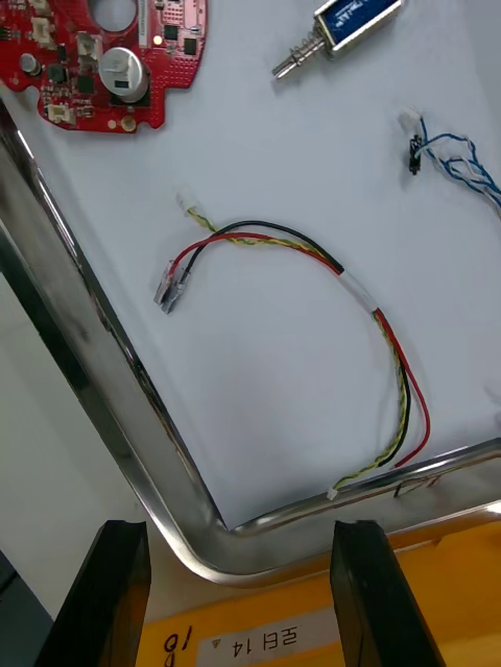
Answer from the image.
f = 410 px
Let me check the distance from the point at <223, 390> to the point at <210, 235>. Give it in inches. Just the number. 3
Which lies at a shorter distance from the camera: the point at <262, 244> or the point at <275, 624>? point at <262, 244>
Please tell me whether the point at <192, 550> or the point at <28, 482> is farther from the camera. point at <28, 482>
What's the range from the camera to the point at <223, 390>, in inches? Just the number. 8
I'm wondering how far the point at <127, 285> is from the point at <192, 550>. Give it in inches. Just the number. 5
What distance separates the point at <127, 285> from the camera, in inches? Just the number. 8
From the camera, how far is the point at <210, 235>, in inches? Just the number. 7
